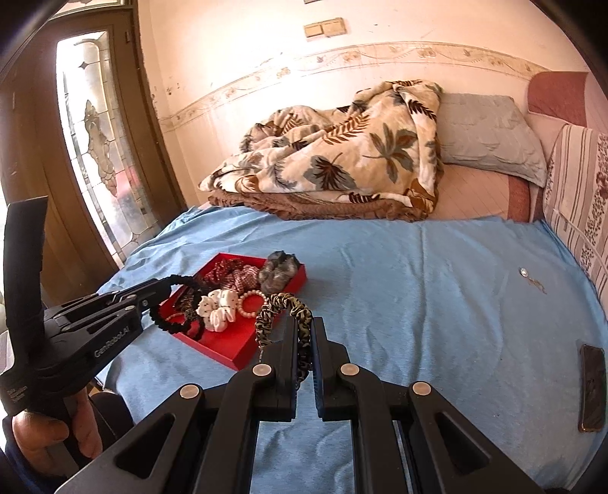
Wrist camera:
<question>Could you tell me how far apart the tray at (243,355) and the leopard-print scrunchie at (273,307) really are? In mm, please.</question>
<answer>211</answer>
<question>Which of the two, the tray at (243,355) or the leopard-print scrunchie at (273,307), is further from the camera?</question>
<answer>tray</answer>
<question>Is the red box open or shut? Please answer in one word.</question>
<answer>Open</answer>
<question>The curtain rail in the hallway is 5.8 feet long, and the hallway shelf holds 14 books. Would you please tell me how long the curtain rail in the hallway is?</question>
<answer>The curtain rail in the hallway is 5.8 feet long.</answer>
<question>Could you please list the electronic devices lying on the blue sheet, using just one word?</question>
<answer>Phone</answer>
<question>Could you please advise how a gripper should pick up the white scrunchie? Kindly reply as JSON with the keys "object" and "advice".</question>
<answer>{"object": "white scrunchie", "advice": "Pinch the soft fabric gently from above and lift slowly, so the neighbouring hair accessories are not pulled along with it."}</answer>
